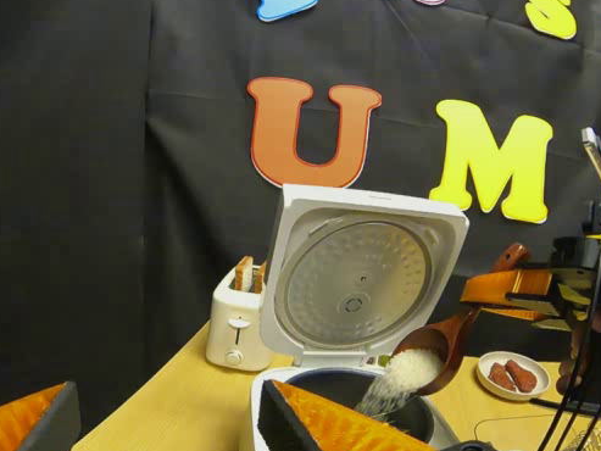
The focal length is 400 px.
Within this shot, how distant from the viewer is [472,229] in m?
0.903

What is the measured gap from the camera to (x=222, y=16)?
0.861 metres

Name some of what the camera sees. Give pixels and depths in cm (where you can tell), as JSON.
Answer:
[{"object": "wooden spoon", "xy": [443, 348]}, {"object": "white toaster", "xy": [238, 319], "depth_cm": 65.0}, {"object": "wire holder", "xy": [583, 447]}, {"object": "inner pot", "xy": [339, 383], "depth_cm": 47.1}]

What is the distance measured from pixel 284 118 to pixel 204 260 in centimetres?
44.9

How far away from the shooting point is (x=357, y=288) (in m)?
0.451

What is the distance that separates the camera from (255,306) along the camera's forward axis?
64.7 centimetres

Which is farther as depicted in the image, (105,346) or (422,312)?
(105,346)

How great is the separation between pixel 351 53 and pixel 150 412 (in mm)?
949

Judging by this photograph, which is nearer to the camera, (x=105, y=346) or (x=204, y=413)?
(x=204, y=413)

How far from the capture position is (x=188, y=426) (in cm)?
48.2

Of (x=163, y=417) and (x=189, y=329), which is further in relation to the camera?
(x=189, y=329)

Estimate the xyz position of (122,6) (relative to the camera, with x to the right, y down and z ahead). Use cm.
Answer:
(-37.5, -59.6, 71.2)

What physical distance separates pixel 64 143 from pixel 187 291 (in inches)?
21.00

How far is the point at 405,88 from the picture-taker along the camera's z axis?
2.868 feet

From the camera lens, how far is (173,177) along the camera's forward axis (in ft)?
3.000

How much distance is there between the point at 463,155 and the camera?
34.74 inches

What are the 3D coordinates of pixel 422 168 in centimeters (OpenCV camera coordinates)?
(30.0, -14.9, 90.0)

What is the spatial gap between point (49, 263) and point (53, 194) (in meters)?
0.168
